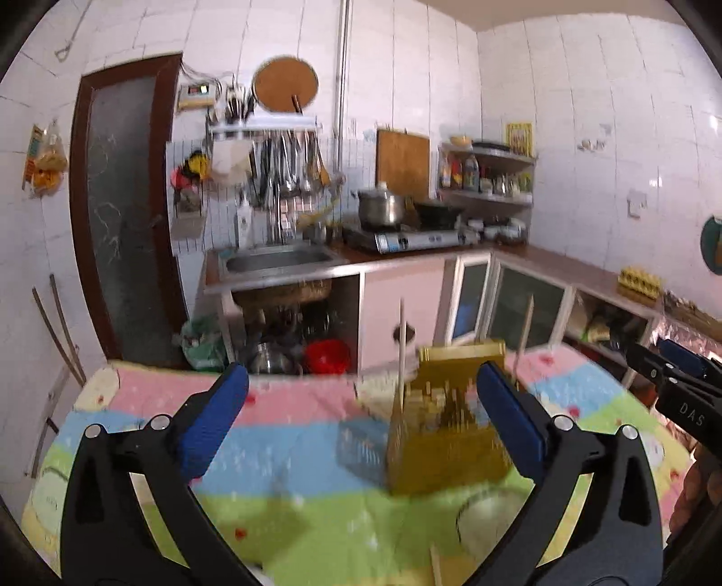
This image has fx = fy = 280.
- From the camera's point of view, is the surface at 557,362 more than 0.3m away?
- yes
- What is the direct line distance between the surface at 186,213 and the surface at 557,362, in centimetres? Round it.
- about 142cm
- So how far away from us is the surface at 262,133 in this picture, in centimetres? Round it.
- about 119cm
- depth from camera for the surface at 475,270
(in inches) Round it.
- about 60in
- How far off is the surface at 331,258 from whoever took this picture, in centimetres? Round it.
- about 120cm
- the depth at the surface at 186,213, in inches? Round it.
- about 41in
